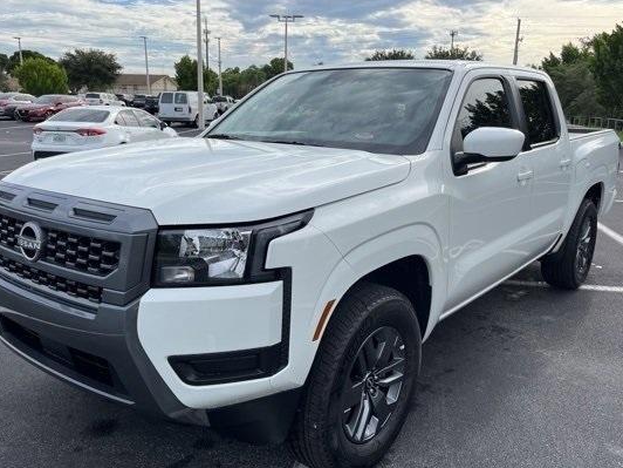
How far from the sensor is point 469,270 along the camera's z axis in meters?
3.47

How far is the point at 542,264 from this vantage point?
5454 mm

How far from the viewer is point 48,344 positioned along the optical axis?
250cm

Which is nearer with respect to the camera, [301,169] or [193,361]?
[193,361]

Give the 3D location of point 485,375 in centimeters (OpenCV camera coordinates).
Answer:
(108, 88, 385)

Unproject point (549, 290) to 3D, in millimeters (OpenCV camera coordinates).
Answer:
(2141, 505, 5594)

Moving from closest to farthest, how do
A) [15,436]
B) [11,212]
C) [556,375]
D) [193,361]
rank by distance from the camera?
[193,361], [11,212], [15,436], [556,375]

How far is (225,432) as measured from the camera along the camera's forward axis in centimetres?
239

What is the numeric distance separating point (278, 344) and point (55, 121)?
12.7 meters

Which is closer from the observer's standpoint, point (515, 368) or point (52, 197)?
point (52, 197)

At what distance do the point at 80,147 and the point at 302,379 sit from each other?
1189cm

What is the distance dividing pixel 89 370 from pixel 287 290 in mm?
868

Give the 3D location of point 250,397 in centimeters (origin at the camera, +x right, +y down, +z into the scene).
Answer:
(-22, 59, 225)

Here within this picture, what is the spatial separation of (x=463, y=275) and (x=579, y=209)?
2358 mm

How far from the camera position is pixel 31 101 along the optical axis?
115 ft

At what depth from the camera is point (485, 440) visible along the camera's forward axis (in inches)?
122

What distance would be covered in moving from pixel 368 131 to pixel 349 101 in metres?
0.38

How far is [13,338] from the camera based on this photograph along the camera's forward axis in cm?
276

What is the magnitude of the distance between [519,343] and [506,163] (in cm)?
138

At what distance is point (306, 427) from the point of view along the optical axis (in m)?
2.49

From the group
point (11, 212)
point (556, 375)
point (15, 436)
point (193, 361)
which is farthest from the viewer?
point (556, 375)

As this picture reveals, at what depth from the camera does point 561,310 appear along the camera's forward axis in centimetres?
507
